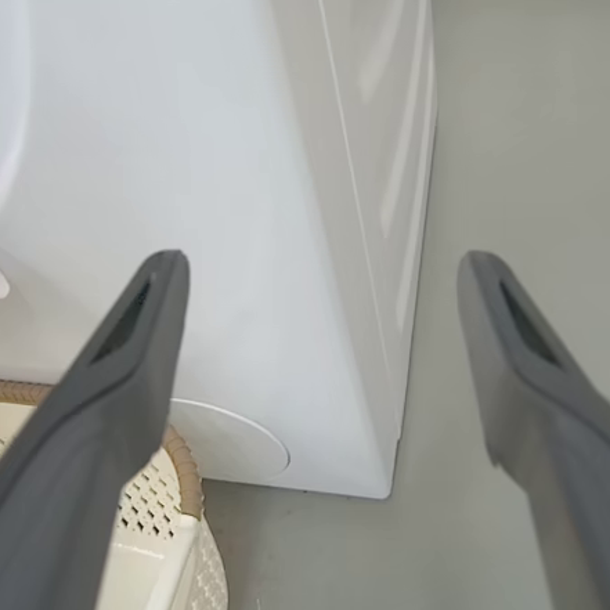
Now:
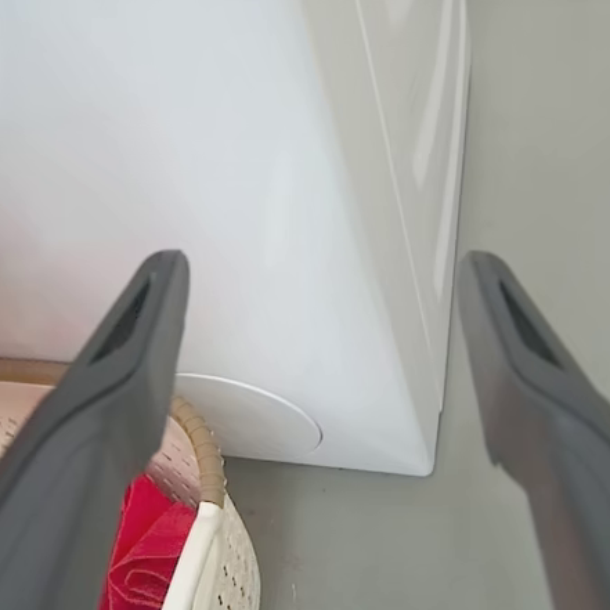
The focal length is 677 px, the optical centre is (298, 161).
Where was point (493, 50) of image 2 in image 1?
[459, 102]
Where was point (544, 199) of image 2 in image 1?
[500, 245]
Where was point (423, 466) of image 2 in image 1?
[382, 490]
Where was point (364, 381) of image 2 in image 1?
[331, 407]
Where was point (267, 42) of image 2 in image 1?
[262, 116]
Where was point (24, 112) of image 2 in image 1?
[46, 161]
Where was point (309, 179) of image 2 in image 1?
[290, 227]
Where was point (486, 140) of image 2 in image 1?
[449, 187]
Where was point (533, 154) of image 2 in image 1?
[492, 202]
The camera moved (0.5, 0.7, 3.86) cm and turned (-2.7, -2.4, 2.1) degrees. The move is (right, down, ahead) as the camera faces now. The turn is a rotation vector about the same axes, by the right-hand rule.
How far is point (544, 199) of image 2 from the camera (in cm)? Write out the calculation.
In image 1: (500, 245)
Lens distortion: small
Corrected for the turn = (500, 245) rotated by (2.7, 2.4, -2.1) degrees = (533, 206)
Disparity in x = 533 − 544 = -11 px
Pixels from centre = 533 − 298 = 235 px
Depth = (focal length × move right − pixels from centre × move ahead) ÷ disparity = (677 × 0.5 − 235 × 3.86) ÷ (-11) = (338.5 − 907.1) ÷ (-11) = -568.6 ÷ (-11) = 51.7 cm
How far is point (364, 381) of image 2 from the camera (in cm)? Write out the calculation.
In image 1: (331, 407)
Lens distortion: small
Corrected for the turn = (331, 407) rotated by (2.7, 2.4, -2.1) degrees = (367, 370)
Disparity in y = 370 − 381 = -11 px
Pixels from centre = 370 − 161 = 209 px
Depth = (focal length × move down − pixels from centre × move ahead) ÷ disparity = (677 × 0.7 − 209 × 3.86) ÷ (-11) = (473.9 − 806.74) ÷ (-11) = -332.84 ÷ (-11) = 30.3 cm
